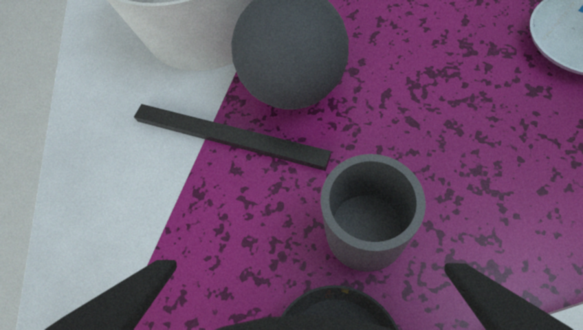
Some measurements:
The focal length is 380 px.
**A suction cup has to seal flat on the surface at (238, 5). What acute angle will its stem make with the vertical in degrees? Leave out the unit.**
83

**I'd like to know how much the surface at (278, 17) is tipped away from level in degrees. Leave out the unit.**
13

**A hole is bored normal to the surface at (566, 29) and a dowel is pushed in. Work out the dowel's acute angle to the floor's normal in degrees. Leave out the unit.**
0

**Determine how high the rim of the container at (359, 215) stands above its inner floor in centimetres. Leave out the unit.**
4.0

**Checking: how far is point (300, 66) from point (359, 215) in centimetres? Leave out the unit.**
8.2

